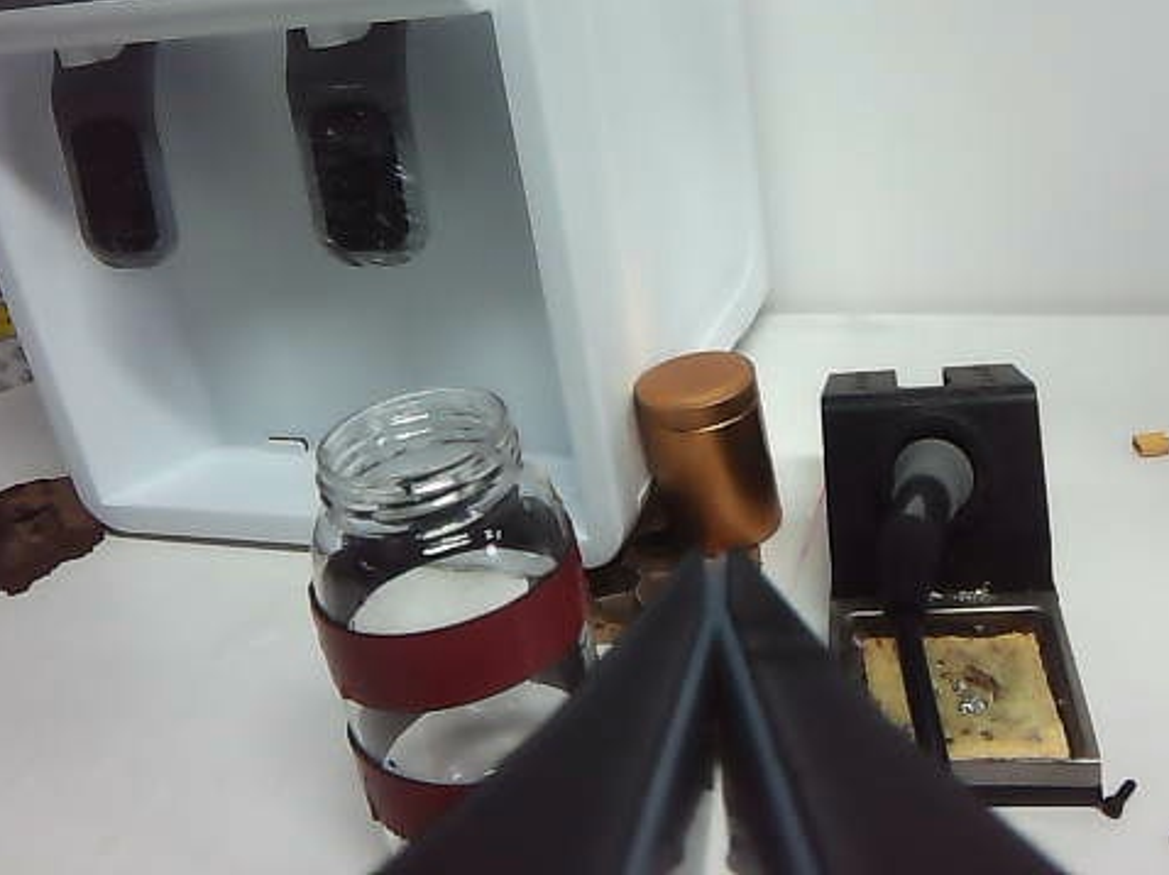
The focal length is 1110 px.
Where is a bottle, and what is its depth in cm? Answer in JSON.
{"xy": [448, 592], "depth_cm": 25.2}
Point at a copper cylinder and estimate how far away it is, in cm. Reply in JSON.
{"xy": [698, 409], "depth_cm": 40.4}
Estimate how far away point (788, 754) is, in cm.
6.8
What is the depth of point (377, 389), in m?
0.471
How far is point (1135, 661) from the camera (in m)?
0.349
